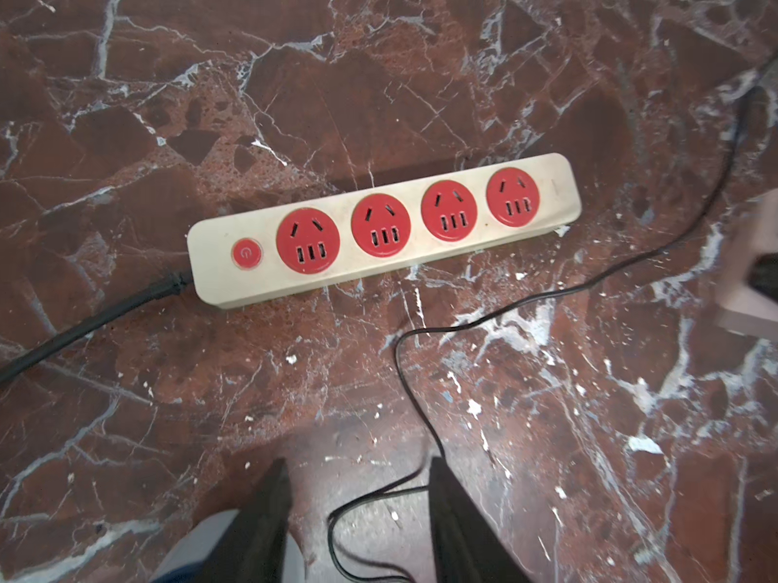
Project the fingertip-to-power strip @ x=266, y=253 vector onto the approach axis: how long is it? Report lengths in cm. Answer in JSON.
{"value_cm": 11.4}
vertical offset of the power strip @ x=266, y=253 from the tool axis in the tool frame? Report lengths in cm. Answer in JSON. Use signs: + is down.
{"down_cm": -2.1}
To grab the power strip @ x=266, y=253, do I steer left or right? Answer in JSON.
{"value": "left"}
